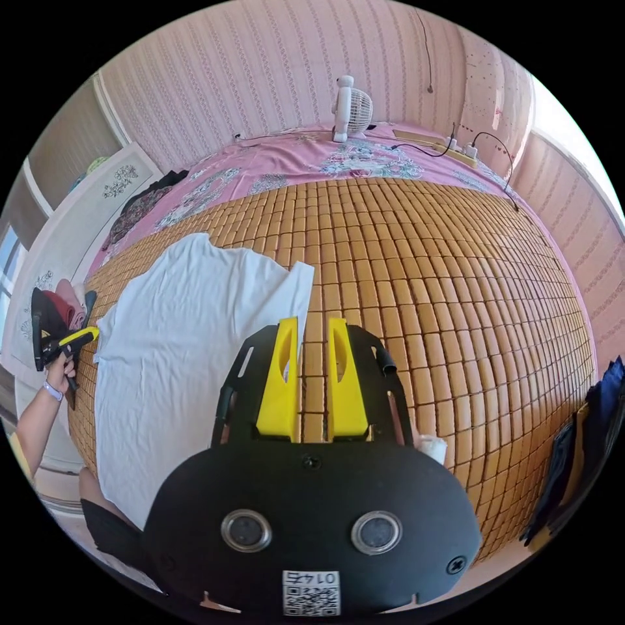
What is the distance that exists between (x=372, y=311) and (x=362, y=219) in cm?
17.1

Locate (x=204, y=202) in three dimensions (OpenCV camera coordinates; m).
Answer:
(-0.327, -0.351, 0.432)

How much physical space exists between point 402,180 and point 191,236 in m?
0.49

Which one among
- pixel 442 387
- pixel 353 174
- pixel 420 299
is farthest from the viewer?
pixel 353 174

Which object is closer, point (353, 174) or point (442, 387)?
point (442, 387)

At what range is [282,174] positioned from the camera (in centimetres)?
40.5

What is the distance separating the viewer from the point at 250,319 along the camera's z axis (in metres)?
0.22

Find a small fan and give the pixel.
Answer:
[348,107]

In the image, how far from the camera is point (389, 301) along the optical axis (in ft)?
0.68

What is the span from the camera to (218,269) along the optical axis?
0.900 feet

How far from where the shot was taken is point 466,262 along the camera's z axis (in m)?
0.21

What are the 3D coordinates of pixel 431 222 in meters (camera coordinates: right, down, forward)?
(0.206, -0.166, 0.251)

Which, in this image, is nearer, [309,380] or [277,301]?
[309,380]

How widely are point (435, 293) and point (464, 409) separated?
141 millimetres

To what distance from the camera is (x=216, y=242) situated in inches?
12.35

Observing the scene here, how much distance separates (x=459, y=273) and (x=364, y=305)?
15.4cm

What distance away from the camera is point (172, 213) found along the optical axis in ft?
1.54

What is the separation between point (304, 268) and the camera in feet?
0.80
